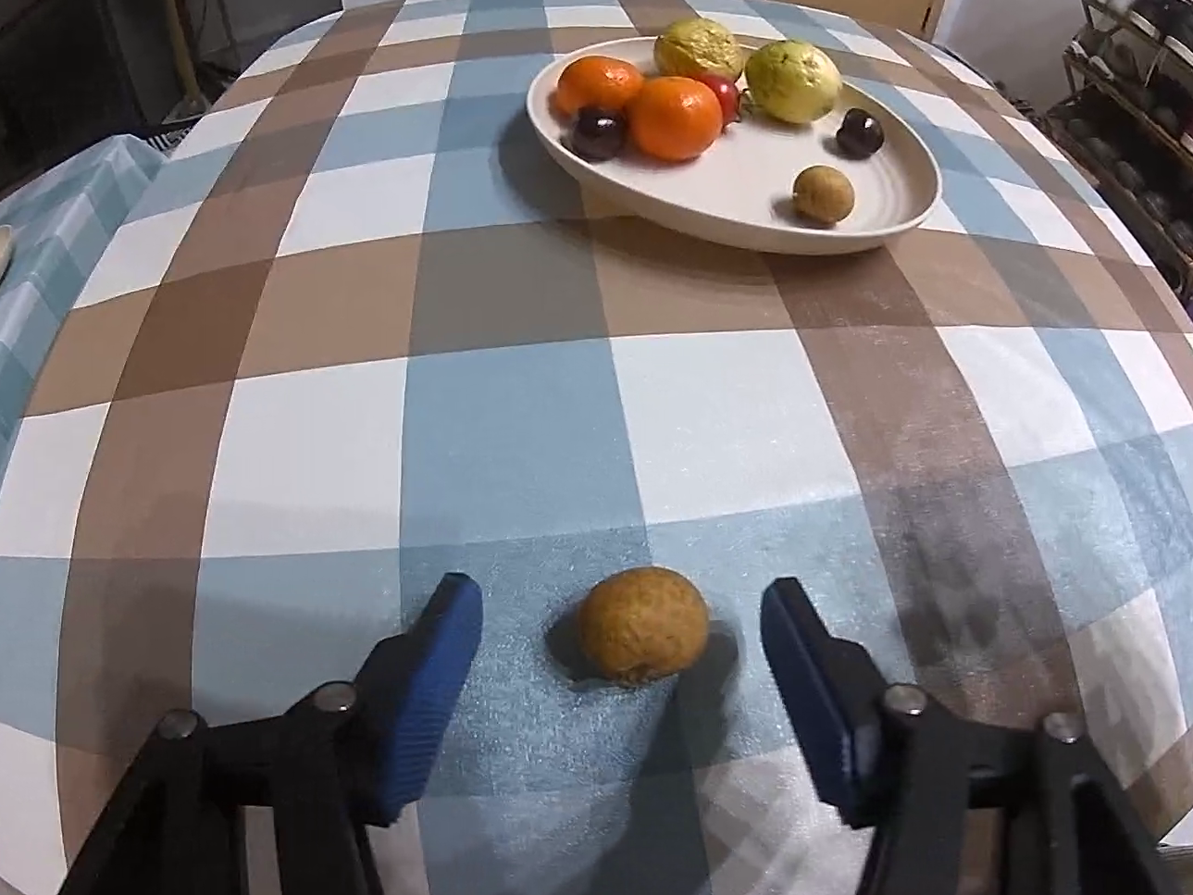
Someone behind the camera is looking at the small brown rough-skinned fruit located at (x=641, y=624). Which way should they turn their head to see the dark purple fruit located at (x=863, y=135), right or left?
right
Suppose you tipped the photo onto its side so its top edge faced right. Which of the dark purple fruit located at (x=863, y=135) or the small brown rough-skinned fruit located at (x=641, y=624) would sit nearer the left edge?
the small brown rough-skinned fruit
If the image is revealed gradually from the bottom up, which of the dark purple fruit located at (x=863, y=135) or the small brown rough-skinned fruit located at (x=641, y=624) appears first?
the small brown rough-skinned fruit
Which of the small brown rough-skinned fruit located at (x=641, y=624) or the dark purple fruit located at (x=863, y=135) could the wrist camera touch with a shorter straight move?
the small brown rough-skinned fruit
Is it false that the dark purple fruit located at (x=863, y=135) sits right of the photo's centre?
no
